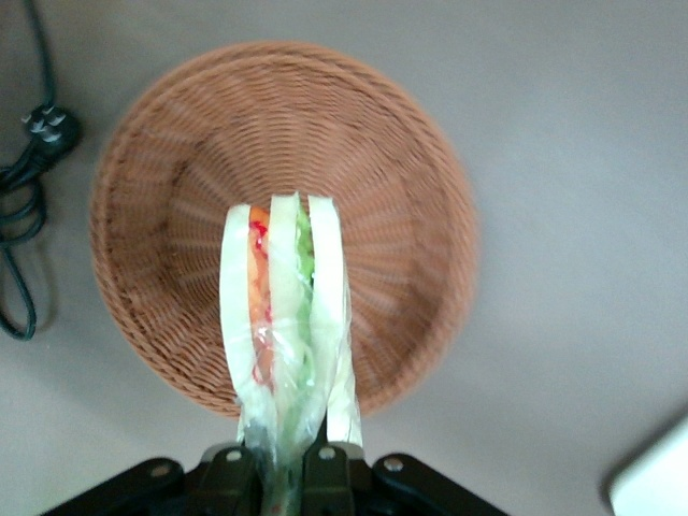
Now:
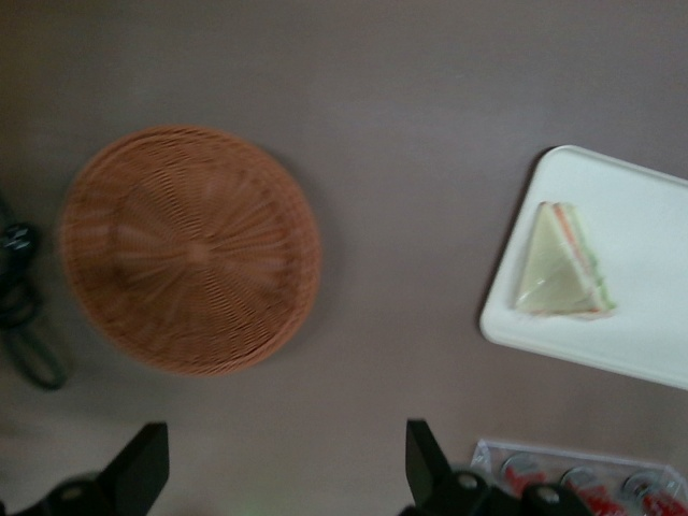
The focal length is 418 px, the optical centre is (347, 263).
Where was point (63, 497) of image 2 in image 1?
on the gripper
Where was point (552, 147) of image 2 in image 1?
out of view
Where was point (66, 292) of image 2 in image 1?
[84, 222]
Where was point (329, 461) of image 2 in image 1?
out of view
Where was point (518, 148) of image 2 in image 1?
out of view
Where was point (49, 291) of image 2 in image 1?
[63, 212]
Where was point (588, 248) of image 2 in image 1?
out of view
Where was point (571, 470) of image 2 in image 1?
out of view
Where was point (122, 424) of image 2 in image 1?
[84, 416]
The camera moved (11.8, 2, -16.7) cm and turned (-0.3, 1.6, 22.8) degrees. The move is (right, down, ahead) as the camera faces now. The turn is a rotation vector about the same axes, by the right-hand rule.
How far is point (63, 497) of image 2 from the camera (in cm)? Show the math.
Same point in image 1: it moves with the camera, so can't triangulate
Estimated depth ≈ 9.7 cm
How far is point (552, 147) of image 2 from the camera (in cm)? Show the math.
Same point in image 1: out of view, so can't triangulate
Estimated depth ≈ 51.4 cm
